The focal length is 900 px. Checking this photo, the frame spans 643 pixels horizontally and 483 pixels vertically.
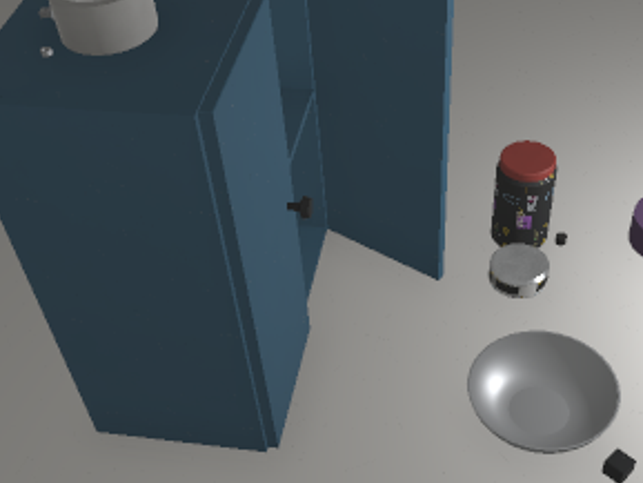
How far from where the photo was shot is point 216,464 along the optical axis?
44.12 inches

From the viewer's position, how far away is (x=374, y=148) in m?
1.239

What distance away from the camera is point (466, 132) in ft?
5.181

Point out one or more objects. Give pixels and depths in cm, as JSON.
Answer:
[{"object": "bowl", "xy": [543, 392], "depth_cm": 115.9}]

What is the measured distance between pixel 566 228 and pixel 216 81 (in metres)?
0.748

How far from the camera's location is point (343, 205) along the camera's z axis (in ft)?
4.460

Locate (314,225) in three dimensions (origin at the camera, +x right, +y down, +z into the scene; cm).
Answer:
(-1.1, -2.3, 141.4)

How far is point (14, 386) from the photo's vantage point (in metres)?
1.239

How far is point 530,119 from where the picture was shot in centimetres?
159.3

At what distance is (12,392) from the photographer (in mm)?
1230

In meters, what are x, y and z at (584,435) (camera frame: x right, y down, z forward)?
(0.324, 0.239, 1.091)

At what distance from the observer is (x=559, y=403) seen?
114.4 cm

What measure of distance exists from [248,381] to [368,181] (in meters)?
0.388
